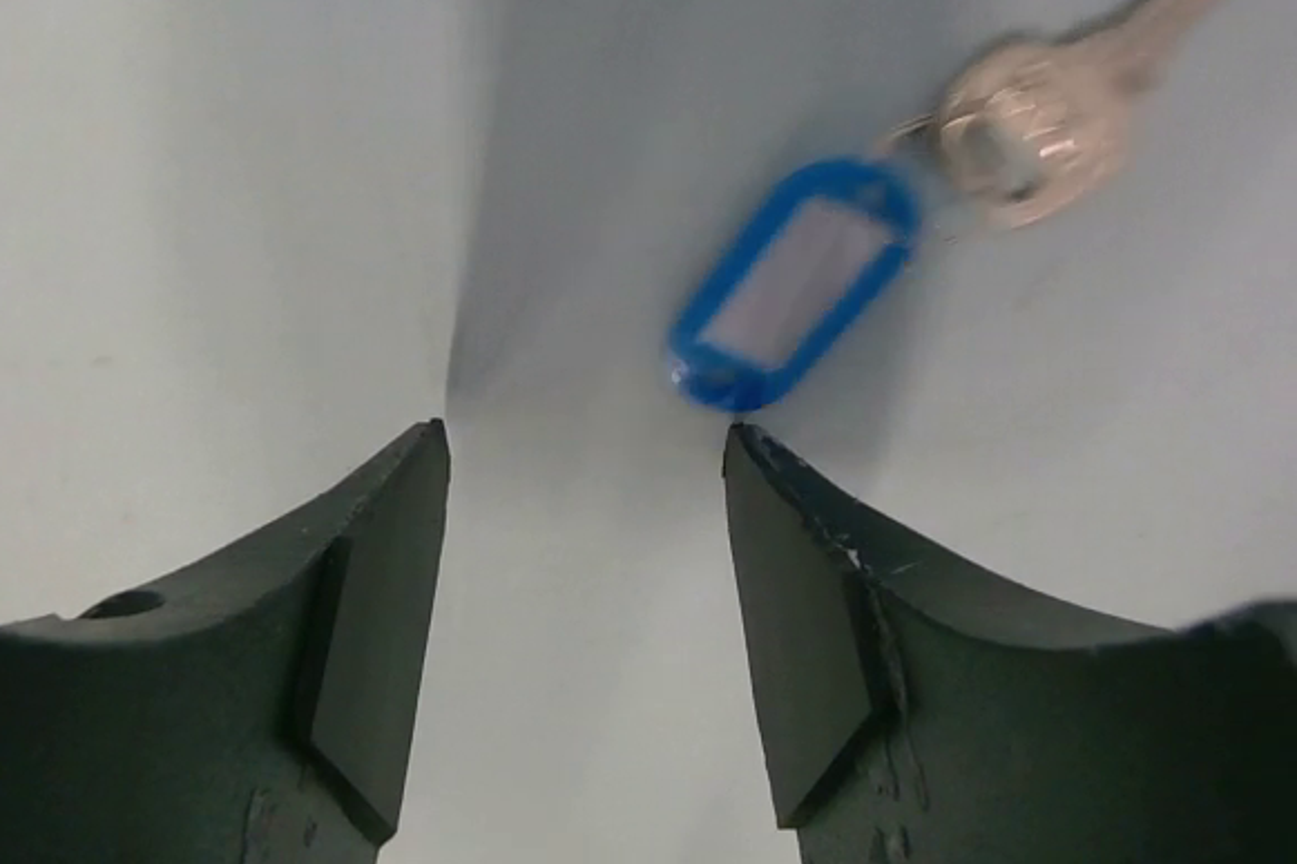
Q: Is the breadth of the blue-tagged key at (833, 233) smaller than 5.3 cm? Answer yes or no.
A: yes
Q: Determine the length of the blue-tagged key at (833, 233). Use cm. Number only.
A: 4.8
